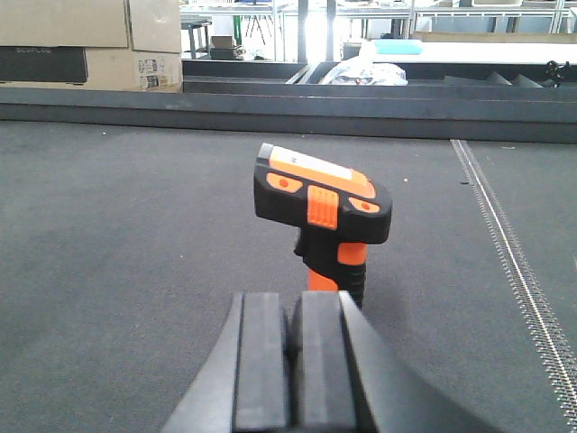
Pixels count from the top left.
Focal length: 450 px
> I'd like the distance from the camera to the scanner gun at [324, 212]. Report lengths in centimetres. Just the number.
29.8
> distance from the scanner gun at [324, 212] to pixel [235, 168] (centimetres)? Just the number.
50.4
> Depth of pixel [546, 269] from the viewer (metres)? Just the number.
0.500
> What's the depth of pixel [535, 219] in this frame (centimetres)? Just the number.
59.7
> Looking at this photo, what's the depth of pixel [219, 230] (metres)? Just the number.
0.593
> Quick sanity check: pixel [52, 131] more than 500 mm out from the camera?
Yes
